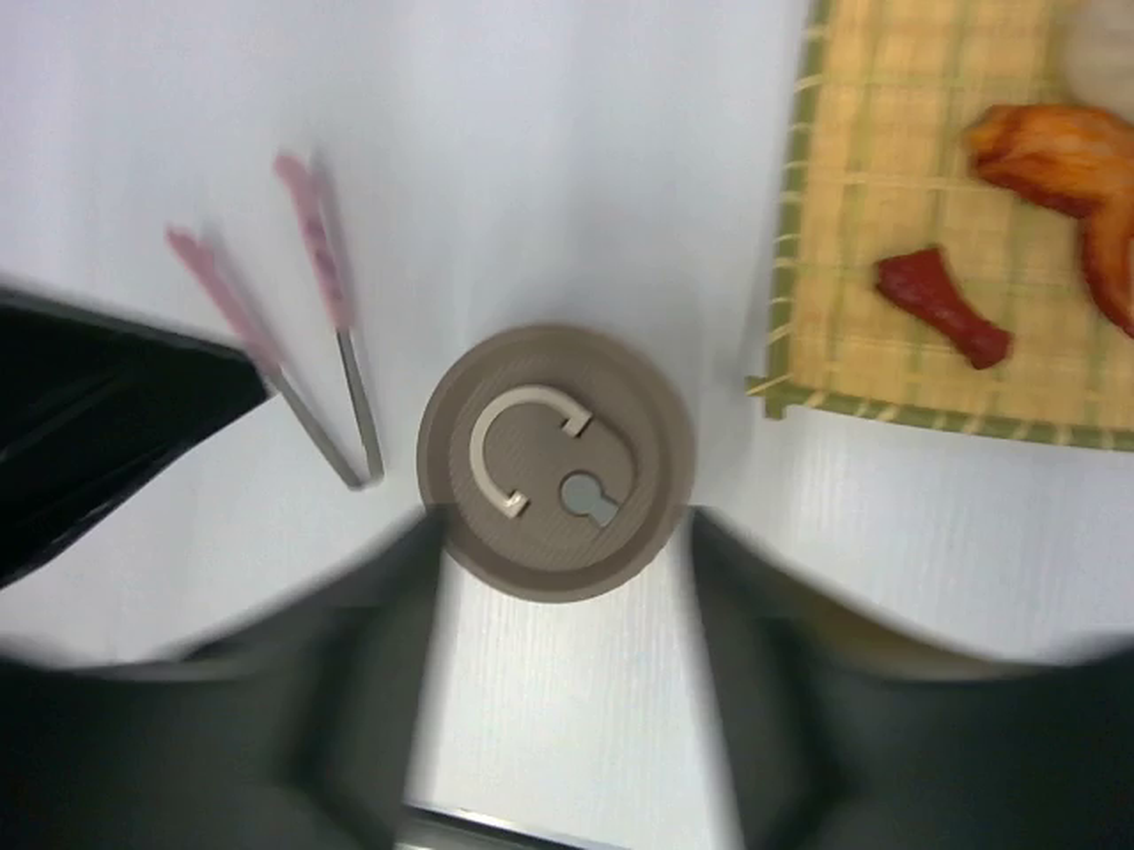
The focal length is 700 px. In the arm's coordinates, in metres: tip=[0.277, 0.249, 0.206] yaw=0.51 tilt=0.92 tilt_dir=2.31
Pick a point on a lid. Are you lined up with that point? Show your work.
Lid: at (557, 438)
Going straight down, the gripper lands at: (667, 484)
Error right in the image ≈ -0.044 m
Error up in the image ≈ 0.020 m
Image right, in the arm's axes = (cos(yaw), sin(yaw)) = (cos(0.51), sin(0.51)) = (0.873, 0.488)
Image up, in the arm's axes = (-sin(yaw), cos(yaw)) = (-0.488, 0.873)
Move = error right · image right + error up · image up = -0.044 · (0.873, 0.488) + 0.020 · (-0.488, 0.873) = (-0.048, -0.004) m
Target = tip + move = (0.277, 0.249) + (-0.048, -0.004) = (0.229, 0.245) m
Length of the move = √((-0.048)² + (-0.004)²) = 0.048 m
Lined up (within 0.02 m)? 0.048 ≥ 0.02, so no
